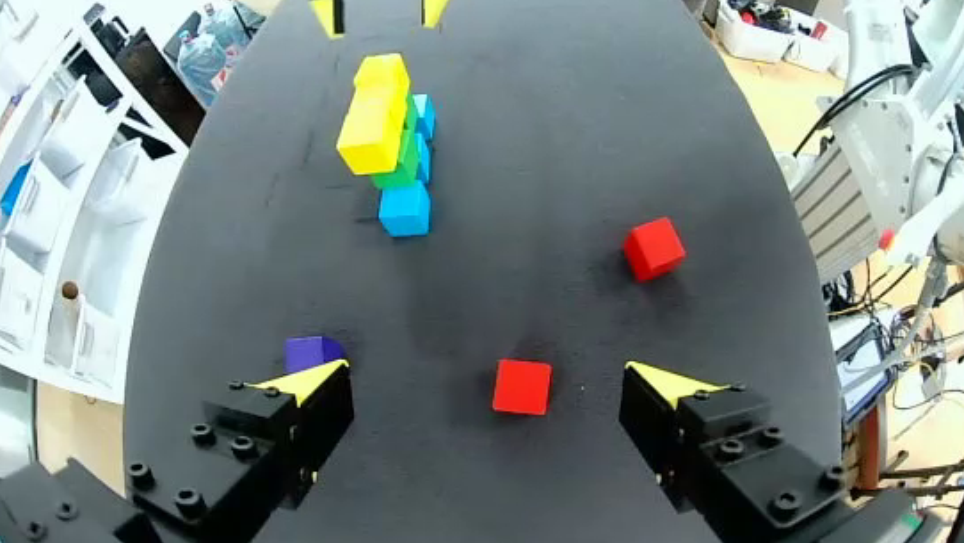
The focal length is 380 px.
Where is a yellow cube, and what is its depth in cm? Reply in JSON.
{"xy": [374, 120], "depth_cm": 22.2}
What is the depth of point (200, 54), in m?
1.38
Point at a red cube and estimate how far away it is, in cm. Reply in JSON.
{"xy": [655, 250], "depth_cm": 22.6}
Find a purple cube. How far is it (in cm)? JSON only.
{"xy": [312, 351], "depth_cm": 21.8}
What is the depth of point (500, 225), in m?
0.28
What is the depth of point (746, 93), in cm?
131.3
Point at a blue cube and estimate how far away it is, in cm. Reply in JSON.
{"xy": [406, 205], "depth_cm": 26.0}
